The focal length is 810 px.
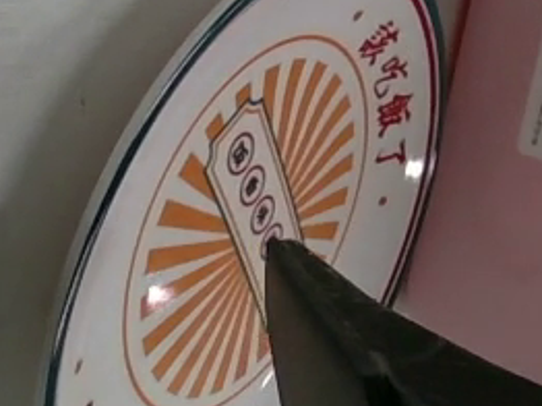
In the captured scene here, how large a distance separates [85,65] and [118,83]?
0.038ft

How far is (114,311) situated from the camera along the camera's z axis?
0.181 metres

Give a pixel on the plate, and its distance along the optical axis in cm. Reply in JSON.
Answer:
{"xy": [234, 282], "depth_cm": 22.4}

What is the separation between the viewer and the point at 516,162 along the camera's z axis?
30.7 centimetres

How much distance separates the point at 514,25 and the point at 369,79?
0.077m

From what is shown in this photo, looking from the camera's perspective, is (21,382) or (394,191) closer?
(21,382)

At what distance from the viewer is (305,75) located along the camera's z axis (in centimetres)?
21.8

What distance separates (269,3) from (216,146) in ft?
0.117

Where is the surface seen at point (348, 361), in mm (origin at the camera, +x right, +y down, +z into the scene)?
(8, 17, 91)

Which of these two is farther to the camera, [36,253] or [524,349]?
[524,349]

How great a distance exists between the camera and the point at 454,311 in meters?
0.343

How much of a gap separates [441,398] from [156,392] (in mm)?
141

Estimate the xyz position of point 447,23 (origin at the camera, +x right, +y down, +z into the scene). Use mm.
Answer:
(63, -65, 302)

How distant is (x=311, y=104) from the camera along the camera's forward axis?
22.8 cm

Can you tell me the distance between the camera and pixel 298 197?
24.0 centimetres

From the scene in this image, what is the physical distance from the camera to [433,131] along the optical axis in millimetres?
277

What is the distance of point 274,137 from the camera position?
0.216 meters

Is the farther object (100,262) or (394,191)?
(394,191)
